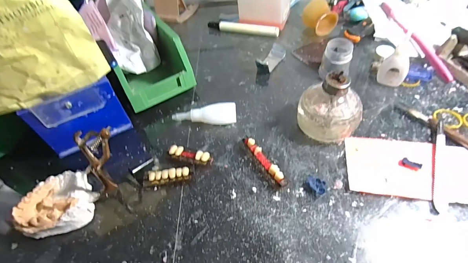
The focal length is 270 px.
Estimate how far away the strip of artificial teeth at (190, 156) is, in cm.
34.3
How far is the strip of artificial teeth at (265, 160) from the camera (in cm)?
33.0
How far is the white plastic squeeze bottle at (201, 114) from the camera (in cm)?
38.3
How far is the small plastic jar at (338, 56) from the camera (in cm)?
41.2
